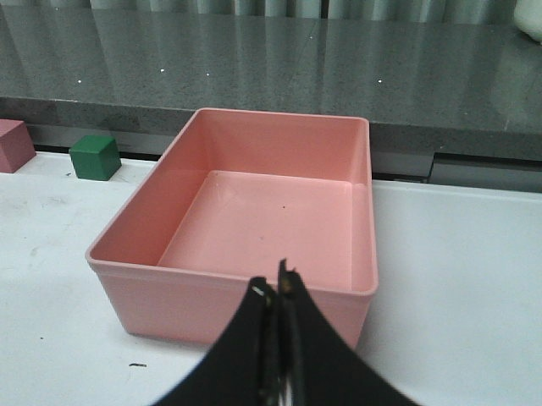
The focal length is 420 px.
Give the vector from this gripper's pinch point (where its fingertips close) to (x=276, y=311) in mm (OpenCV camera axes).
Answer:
(-1, -5, -21)

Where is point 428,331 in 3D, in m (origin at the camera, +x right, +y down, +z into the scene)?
(0.155, 0.134, 0.407)

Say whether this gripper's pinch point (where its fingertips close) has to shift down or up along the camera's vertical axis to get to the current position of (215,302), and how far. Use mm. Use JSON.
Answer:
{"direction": "down", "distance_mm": 59}

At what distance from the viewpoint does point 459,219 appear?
0.546m

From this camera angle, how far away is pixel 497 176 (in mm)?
599

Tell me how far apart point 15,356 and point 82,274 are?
0.349 feet

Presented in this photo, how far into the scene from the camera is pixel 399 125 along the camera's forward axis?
57.2 centimetres

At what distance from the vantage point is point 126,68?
76.2 cm

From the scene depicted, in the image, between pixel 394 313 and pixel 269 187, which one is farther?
pixel 269 187

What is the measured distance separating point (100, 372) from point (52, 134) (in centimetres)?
44.9

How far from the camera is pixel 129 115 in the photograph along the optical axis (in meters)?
0.630

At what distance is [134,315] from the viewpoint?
1.242 feet

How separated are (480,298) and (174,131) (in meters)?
0.460

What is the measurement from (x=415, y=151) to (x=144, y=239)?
0.387 metres

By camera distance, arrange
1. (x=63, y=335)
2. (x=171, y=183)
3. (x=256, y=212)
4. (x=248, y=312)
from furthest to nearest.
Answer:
(x=256, y=212), (x=171, y=183), (x=63, y=335), (x=248, y=312)

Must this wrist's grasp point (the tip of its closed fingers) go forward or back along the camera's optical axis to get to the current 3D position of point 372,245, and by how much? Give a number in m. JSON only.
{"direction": "forward", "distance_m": 0.238}

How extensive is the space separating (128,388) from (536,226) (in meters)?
0.509

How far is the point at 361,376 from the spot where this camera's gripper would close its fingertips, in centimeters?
5.0

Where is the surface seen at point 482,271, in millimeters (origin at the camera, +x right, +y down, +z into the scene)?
(240, 88, 471)

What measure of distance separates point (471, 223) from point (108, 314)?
445mm

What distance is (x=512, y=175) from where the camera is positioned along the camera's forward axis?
594mm

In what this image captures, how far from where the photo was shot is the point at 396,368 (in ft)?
1.228

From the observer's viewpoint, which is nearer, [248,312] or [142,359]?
[248,312]

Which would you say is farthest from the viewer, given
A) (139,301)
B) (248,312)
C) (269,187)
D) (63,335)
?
(269,187)

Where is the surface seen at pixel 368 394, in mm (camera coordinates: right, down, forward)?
(15, 30, 63)

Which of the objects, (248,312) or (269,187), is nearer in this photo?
(248,312)

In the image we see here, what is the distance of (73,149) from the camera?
0.609 meters
